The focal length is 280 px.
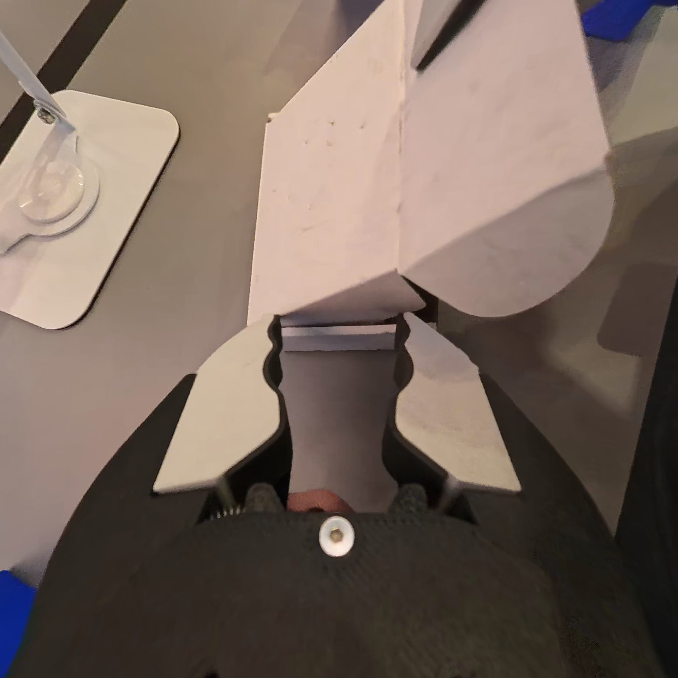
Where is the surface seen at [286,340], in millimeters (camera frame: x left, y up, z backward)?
(31, -1, -168)

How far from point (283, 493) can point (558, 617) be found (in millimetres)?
178

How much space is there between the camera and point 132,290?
0.786 ft

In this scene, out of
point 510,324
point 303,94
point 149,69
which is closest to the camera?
point 303,94

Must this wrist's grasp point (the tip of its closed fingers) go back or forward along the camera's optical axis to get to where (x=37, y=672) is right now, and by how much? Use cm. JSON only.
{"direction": "back", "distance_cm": 10.4}

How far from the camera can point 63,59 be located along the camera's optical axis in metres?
0.309

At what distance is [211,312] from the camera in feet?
0.747

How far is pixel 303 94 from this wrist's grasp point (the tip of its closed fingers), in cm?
13.6

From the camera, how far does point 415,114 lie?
3.81 inches

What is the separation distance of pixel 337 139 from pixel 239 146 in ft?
0.573

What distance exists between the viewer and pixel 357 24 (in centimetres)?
27.2

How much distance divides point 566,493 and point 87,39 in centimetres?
54.5

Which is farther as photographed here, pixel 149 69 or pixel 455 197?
pixel 149 69

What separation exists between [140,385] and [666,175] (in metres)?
0.425

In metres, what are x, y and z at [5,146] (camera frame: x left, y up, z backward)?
(0.341, 0.197, -0.291)

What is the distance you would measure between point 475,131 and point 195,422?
0.344ft

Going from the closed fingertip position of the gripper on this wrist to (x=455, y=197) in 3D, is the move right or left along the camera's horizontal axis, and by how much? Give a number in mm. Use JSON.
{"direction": "right", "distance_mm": 30}

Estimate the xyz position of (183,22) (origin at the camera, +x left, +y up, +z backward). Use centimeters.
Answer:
(16.4, 33.4, -30.0)

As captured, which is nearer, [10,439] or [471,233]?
[471,233]

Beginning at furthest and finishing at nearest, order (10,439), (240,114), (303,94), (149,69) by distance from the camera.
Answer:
1. (149,69)
2. (240,114)
3. (10,439)
4. (303,94)

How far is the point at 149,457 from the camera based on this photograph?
0.216 ft

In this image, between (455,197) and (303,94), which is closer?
(455,197)

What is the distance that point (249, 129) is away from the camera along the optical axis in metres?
0.261

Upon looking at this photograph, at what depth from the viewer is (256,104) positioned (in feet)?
0.874

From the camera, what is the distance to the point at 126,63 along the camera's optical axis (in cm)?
29.7

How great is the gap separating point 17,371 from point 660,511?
46.8 centimetres

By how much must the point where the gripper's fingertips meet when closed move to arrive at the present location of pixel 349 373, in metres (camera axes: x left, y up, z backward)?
(-0.007, -0.036, -0.063)
